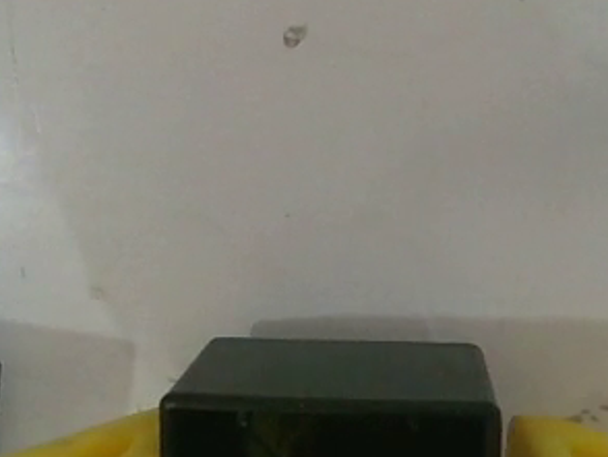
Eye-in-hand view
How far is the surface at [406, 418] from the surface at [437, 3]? They're about 1.8 in apart.
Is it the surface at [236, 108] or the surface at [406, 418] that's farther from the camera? That would be the surface at [236, 108].
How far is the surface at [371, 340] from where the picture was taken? Approximately 3.9 in.
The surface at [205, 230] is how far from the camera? Around 3.9 in.
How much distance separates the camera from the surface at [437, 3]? It's 3.6 in away.
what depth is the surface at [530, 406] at The depth is 3.9 in.
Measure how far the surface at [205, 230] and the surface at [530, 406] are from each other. Somewhere around 1.7 in.
